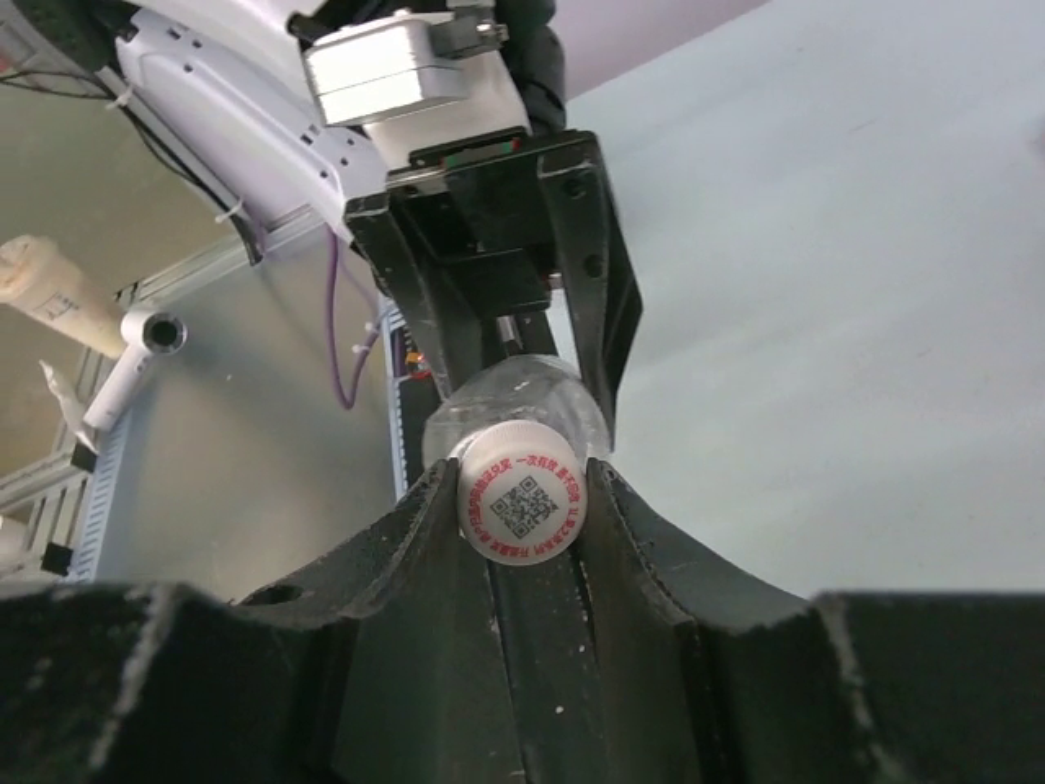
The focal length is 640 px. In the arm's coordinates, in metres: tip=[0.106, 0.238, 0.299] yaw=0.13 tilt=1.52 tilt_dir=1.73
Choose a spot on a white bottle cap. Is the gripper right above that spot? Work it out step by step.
White bottle cap: at (520, 489)
Where the gripper would land: (524, 468)
Offset right in the image ≈ 0.004 m
Offset up in the image ≈ -0.012 m
Image right, in the arm's axes = (cos(yaw), sin(yaw)) = (cos(0.13), sin(0.13)) = (0.992, 0.130)
Image up, in the arm's axes = (-sin(yaw), cos(yaw)) = (-0.130, 0.992)
Move = offset right × image right + offset up × image up = 0.004 × (0.992, 0.130) + (-0.012) × (-0.130, 0.992) = (0.006, -0.011) m
Target = tip + move = (0.106, 0.238) + (0.006, -0.011) = (0.112, 0.227) m
Distance to move = √(0.006² + (-0.011)²) = 0.013 m
Lined up (within 0.02 m)? 0.013 < 0.02, so yes
